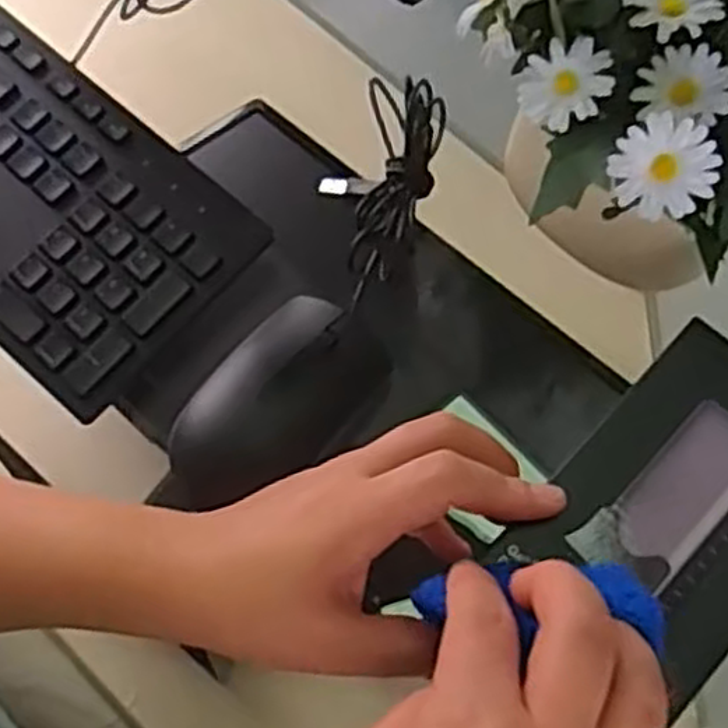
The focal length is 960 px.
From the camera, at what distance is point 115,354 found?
0.43 m

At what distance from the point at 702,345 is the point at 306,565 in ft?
0.56

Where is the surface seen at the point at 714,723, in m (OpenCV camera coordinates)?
(0.242, 0.249, 0.652)

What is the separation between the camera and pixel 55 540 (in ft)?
1.17

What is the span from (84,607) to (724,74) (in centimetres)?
31.4

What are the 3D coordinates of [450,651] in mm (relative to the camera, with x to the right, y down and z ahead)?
(26, 86, 280)

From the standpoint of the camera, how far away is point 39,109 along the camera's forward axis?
0.48 metres

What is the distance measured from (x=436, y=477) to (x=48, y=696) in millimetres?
475

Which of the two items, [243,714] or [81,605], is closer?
[81,605]

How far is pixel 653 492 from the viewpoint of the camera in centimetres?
34.6

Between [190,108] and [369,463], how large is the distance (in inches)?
20.49

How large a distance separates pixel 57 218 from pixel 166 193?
0.05 meters

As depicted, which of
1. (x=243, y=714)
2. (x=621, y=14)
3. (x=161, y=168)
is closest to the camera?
(x=621, y=14)

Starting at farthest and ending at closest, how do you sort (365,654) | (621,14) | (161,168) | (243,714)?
(243,714) > (161,168) > (621,14) > (365,654)

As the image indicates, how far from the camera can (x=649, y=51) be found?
37.7 centimetres

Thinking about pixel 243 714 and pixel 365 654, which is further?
pixel 243 714

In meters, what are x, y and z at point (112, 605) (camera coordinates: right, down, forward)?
(-0.095, 0.092, 0.355)

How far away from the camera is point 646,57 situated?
0.38 m

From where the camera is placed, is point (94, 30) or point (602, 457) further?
point (94, 30)

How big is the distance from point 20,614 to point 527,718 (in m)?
0.21

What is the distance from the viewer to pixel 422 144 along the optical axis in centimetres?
46.5

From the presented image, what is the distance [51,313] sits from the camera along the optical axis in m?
0.44

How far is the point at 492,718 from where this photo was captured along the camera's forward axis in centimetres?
25.7
